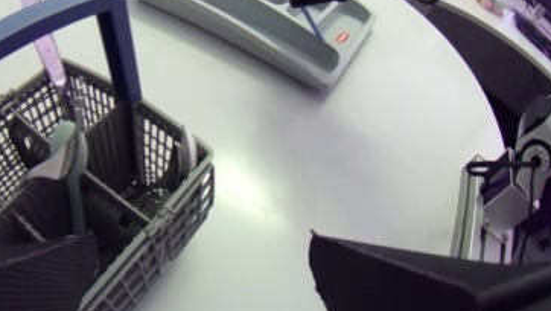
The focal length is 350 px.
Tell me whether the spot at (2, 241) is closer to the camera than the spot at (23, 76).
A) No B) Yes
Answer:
B) Yes
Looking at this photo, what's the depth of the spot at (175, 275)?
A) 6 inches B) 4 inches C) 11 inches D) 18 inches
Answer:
C) 11 inches
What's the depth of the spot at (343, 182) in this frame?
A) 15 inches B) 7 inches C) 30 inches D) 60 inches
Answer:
A) 15 inches
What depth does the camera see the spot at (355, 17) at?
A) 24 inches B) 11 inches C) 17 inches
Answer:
A) 24 inches
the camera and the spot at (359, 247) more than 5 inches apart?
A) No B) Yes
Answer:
A) No
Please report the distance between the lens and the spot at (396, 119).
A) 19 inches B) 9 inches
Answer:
A) 19 inches
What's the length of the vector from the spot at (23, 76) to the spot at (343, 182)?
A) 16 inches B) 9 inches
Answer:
A) 16 inches
